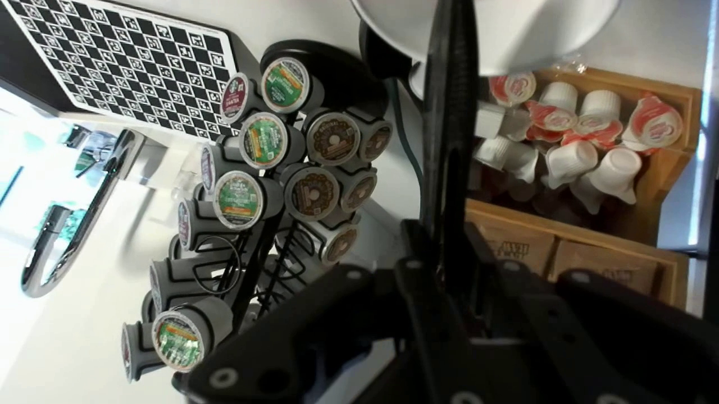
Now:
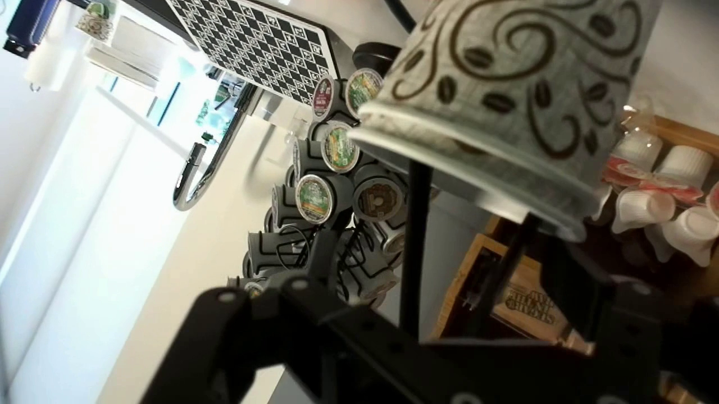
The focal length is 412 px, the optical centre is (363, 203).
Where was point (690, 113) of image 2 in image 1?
[600, 51]
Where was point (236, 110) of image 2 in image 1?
[105, 174]
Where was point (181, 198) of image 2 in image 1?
[32, 282]
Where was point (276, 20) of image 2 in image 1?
[168, 29]
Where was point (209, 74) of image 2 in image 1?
[67, 142]
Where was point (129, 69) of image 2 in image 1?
out of view
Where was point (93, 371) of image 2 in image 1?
out of view
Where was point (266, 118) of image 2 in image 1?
[143, 182]
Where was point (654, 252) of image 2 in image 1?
[584, 207]
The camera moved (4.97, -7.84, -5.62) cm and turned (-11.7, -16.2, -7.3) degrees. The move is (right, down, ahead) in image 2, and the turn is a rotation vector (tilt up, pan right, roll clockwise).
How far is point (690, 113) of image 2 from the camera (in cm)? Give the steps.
In image 1: (600, 51)
Lens distortion: small
Corrected for the turn = (600, 51) rotated by (11.7, 16.2, 7.3) degrees = (871, -60)
Shift in x = 871 - 690 = 181 px
Pixels from centre = 871 - 363 = 508 px
Depth = (focal length · move right - pixels from centre · move ahead) / shift = (412 · 4.97 - 508 · (-5.62)) / 181 = (2047.64 - (-2854.96)) / 181 = 4902.6 / 181 = 27.1 cm
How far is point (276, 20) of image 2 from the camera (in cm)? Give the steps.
In image 1: (168, 29)
Lens distortion: small
Corrected for the turn = (168, 29) rotated by (11.7, 16.2, 7.3) degrees = (312, -78)
Shift in y = -78 - 20 = -98 px
Pixels from centre = -78 - 203 = -281 px
Depth = (focal length · move down - pixels from centre · move ahead) / shift = (412 · (-7.84) - (-281) · (-5.62)) / (-98) = (-3230.08 - 1579.22) / (-98) = -4809.3 / (-98) = 49.1 cm
